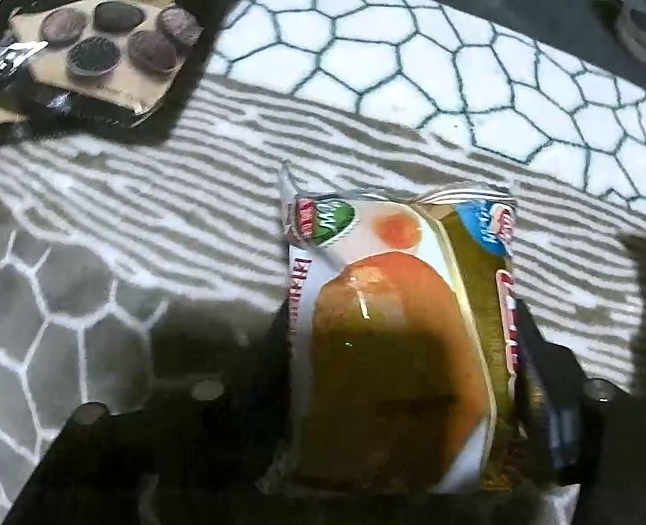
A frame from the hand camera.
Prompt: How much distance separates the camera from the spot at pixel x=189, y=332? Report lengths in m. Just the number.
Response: 0.130

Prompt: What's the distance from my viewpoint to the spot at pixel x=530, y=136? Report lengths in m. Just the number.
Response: 0.163

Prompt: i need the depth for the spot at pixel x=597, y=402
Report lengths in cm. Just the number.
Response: 6.8

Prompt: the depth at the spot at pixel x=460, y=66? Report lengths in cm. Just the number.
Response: 17.5

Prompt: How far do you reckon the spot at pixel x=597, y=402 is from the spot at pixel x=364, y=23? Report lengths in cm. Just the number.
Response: 18.6

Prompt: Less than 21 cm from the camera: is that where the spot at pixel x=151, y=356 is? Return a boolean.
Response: true

